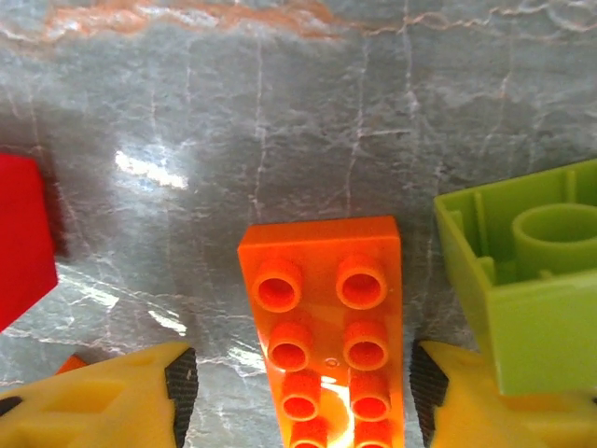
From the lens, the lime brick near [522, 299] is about 4.6 centimeters away.
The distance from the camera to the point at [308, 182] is 7.4 centimeters.
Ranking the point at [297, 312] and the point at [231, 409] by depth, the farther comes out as the point at [231, 409].
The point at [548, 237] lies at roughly 6.2 centimeters from the camera.
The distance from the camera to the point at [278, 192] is 7.6 centimeters.
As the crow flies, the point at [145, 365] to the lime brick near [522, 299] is 7.1 centimeters.
